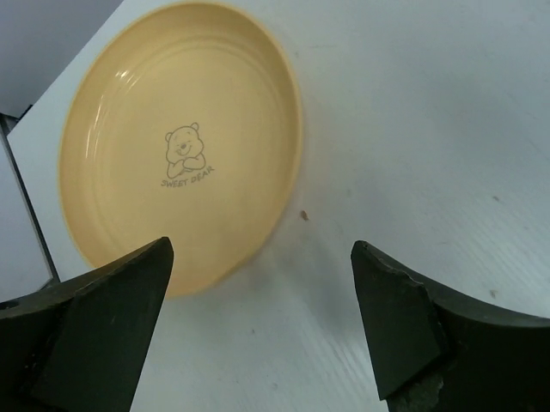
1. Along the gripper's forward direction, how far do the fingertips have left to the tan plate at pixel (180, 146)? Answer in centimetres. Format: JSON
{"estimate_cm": 10.6}
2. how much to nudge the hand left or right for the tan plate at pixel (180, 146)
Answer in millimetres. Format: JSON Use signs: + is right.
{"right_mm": -62}
